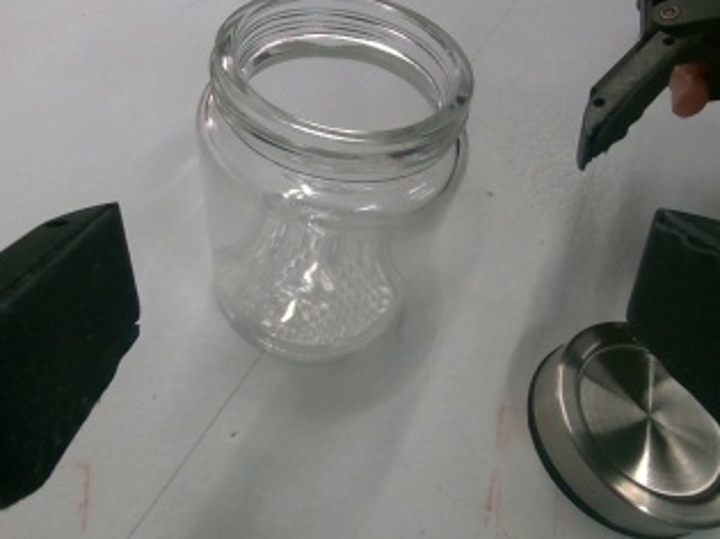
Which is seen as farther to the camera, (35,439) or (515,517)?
(515,517)

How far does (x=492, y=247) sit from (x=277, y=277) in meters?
0.10

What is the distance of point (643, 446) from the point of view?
0.543ft

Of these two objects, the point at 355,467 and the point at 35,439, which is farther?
the point at 355,467

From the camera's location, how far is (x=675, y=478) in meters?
0.16

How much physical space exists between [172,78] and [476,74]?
0.18 meters

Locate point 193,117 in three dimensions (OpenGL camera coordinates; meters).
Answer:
(-0.083, 0.076, -0.245)

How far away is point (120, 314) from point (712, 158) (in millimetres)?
347

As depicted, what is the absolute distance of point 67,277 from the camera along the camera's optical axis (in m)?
0.07

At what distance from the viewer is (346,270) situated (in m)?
0.21

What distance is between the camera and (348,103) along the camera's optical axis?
10.71 inches

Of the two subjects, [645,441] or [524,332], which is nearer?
[645,441]

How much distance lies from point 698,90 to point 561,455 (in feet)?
0.45

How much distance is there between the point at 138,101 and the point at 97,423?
0.16 meters

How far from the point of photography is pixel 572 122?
30.1 cm

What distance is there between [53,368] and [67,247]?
1.7cm

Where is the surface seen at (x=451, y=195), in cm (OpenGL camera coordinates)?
(4.2, 3.4, -23.0)

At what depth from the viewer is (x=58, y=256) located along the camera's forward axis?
0.07 metres

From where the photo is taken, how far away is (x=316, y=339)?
0.19m

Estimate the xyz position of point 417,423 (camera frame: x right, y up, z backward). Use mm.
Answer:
(20, -55, -177)

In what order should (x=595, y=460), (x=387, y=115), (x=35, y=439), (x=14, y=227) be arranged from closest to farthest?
(x=35, y=439) < (x=595, y=460) < (x=14, y=227) < (x=387, y=115)

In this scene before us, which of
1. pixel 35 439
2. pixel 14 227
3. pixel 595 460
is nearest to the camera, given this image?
pixel 35 439

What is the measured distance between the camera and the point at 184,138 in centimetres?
23.7
